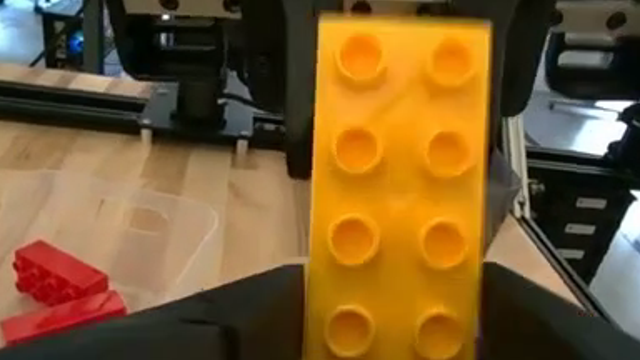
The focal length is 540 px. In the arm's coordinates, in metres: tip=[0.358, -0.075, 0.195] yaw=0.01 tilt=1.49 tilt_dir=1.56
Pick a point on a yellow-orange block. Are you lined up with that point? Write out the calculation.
Yellow-orange block: pixel (400, 92)
Where the gripper would land, going straight down: (392, 289)
Offset right in the picture ≈ -0.007 m
Offset up in the picture ≈ 0.008 m
Picture right, in the arm's axes = (cos(yaw), sin(yaw)) = (cos(0.01), sin(0.01)) = (1.000, 0.010)
Picture up, in the arm's axes = (-sin(yaw), cos(yaw)) = (-0.010, 1.000)
Move = offset right × picture right + offset up × picture up = -0.007 × (1.000, 0.010) + 0.008 × (-0.010, 1.000) = (-0.007, 0.008) m
New position = tip + move = (0.358, -0.075) + (-0.007, 0.008) = (0.351, -0.067) m
Length of the move = √((-0.007)² + 0.008²) = 0.011 m
Lined up (within 0.02 m)? 0.011 < 0.02, so yes
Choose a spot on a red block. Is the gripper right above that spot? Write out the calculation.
Red block: pixel (60, 279)
Where the gripper would land, going straight down: (392, 289)
Offset right in the picture ≈ -0.162 m
Offset up in the picture ≈ 0.198 m
Picture right, in the arm's axes = (cos(yaw), sin(yaw)) = (cos(0.01), sin(0.01)) = (1.000, 0.010)
Picture up, in the arm's axes = (-sin(yaw), cos(yaw)) = (-0.010, 1.000)
Move = offset right × picture right + offset up × picture up = -0.162 × (1.000, 0.010) + 0.198 × (-0.010, 1.000) = (-0.164, 0.196) m
New position = tip + move = (0.358, -0.075) + (-0.164, 0.196) = (0.194, 0.121) m
Length of the move = √((-0.164)² + 0.196²) = 0.256 m
Lined up (within 0.02 m)? 0.256 ≥ 0.02, so no
